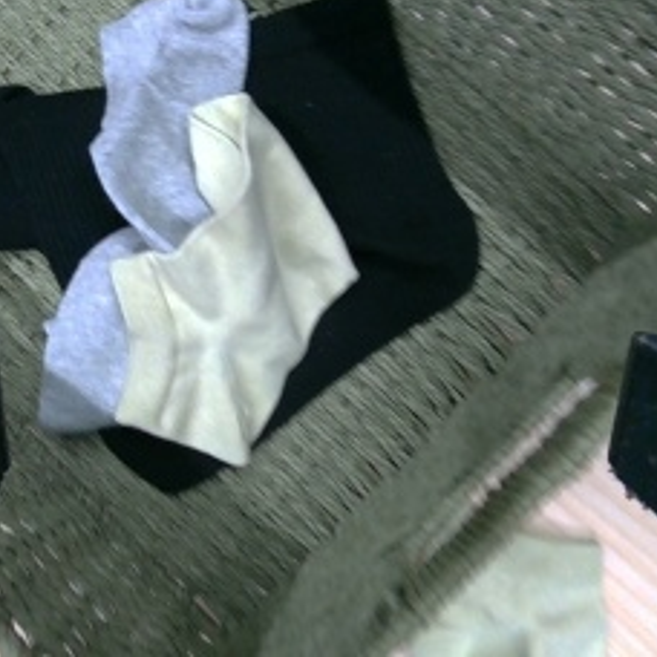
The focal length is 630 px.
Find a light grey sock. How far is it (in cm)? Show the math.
Location: (85, 332)
Opposite edges: (73, 431), (103, 240)
Size in pixels = √((103 - 73)² + (431 - 240)²) = 193 px
Real size ≈ 8.0 cm
Distance = focal length · real size / size in pixels = 630 · 8.0 / 193 = 26.1 cm
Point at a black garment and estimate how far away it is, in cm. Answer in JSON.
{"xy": [21, 200], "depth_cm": 27.5}
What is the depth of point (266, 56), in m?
0.275
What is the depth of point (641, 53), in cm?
19.2
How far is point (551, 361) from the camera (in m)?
0.219
